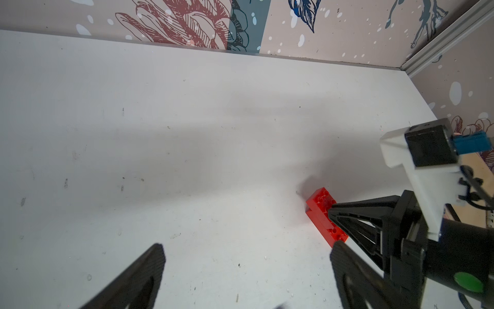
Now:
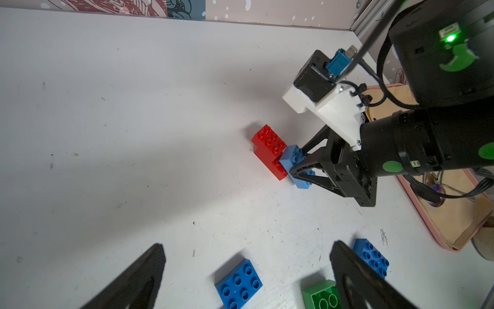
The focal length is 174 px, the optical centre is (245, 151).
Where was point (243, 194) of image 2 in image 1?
[287, 240]
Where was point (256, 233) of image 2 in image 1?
[298, 286]
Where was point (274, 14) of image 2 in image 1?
[324, 51]
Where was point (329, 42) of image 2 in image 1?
[380, 81]
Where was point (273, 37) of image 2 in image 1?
[323, 75]
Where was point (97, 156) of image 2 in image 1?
[158, 183]
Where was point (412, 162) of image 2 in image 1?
moved
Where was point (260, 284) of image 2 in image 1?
out of view
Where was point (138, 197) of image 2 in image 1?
[190, 229]
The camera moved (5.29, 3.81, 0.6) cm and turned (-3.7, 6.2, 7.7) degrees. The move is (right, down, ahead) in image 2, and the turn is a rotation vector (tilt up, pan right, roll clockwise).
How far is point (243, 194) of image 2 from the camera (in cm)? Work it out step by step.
In image 1: (287, 240)
Lens distortion: small, but non-square pixels can throw off triangulation
Estimated depth ≈ 26.8 cm
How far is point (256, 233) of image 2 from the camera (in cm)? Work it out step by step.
In image 1: (298, 286)
Lens distortion: small, but non-square pixels can throw off triangulation
Estimated depth ≈ 25.2 cm
